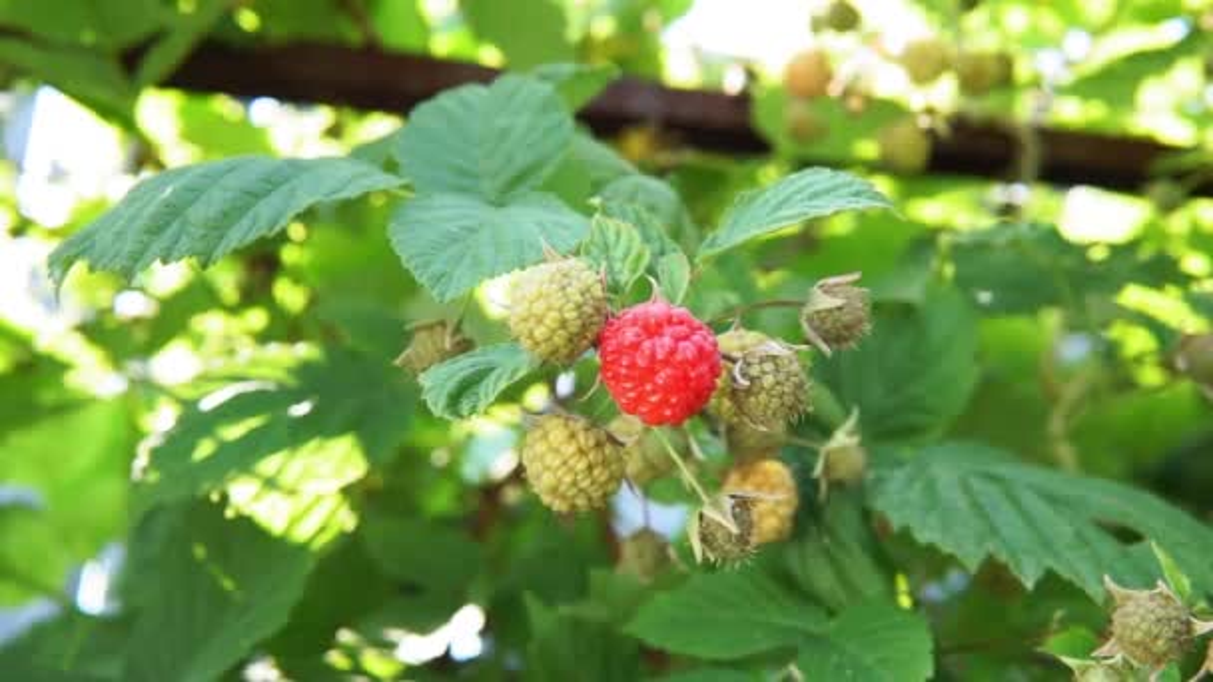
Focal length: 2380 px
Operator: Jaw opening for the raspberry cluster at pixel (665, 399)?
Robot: roughly 7.2 centimetres
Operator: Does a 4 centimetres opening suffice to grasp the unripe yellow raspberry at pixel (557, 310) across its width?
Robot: yep
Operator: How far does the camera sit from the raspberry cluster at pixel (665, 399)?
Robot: roughly 36.4 centimetres
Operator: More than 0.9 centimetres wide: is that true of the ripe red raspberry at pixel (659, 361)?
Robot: yep
